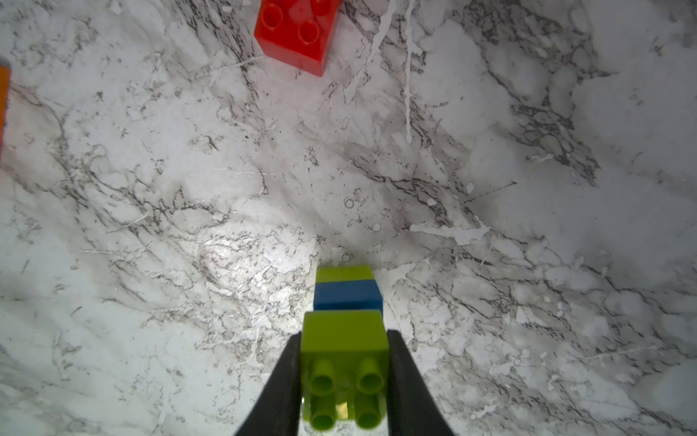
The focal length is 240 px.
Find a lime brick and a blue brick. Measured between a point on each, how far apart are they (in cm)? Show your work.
Lime brick: at (345, 346), depth ≈ 8.2 cm
Blue brick: at (337, 295), depth ≈ 11.4 cm
Gap in the image plane ≈ 0.6 cm
Depth gap = 11.4 - 8.2 = 3.2 cm
Distance = sqrt(gap in the image plane^2 + depth gap^2) = sqrt(0.6^2 + 3.2^2) = 3.3 cm
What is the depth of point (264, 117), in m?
0.134
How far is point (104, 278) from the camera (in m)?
0.143
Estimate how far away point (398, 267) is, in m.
0.152
